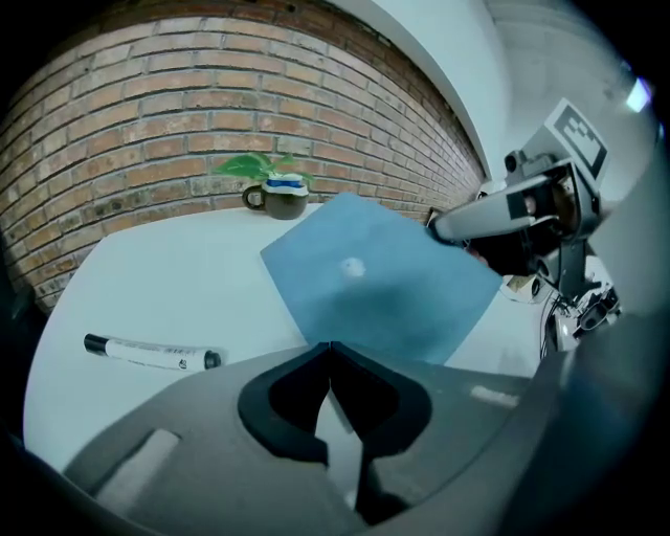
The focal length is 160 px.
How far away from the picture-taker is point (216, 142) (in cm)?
29.7

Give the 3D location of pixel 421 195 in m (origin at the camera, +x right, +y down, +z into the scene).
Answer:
(0.618, -0.483, 0.953)

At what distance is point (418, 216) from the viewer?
108.6 centimetres

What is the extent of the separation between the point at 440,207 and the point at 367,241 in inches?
60.27

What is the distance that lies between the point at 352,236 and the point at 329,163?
0.49 meters

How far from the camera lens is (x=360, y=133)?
1.629ft

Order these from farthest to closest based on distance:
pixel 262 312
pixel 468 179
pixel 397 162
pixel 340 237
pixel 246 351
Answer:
pixel 468 179 > pixel 397 162 > pixel 340 237 > pixel 262 312 > pixel 246 351

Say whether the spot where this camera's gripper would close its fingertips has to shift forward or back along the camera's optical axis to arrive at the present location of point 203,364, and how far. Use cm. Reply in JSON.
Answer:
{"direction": "back", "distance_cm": 3.4}

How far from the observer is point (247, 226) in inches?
10.53

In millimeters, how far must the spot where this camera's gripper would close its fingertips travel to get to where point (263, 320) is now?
71

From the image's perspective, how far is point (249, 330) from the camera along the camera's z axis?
0.12 meters

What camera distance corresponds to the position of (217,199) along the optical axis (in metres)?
0.38

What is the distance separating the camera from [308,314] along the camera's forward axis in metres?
0.14

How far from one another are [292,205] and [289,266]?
18.4cm

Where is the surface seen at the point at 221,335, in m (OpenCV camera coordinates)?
(-0.090, 0.058, 0.108)

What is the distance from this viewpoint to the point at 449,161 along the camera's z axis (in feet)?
3.06

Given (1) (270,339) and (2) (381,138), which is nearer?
(1) (270,339)

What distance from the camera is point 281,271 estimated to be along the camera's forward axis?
0.549 feet

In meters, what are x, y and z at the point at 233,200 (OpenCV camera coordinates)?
(-0.293, -0.195, 0.414)

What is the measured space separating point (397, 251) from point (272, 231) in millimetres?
215

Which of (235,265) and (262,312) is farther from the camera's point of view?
(235,265)

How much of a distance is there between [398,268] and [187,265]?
9.45 inches

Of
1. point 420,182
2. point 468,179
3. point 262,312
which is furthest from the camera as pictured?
point 468,179

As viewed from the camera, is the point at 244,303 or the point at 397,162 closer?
the point at 244,303

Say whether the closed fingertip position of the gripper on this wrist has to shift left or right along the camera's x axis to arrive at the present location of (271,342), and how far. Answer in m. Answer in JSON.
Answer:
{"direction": "left", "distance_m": 0.056}

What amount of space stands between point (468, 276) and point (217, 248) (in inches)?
11.37

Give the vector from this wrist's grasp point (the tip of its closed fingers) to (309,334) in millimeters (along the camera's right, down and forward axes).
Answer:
(-28, 8, 23)
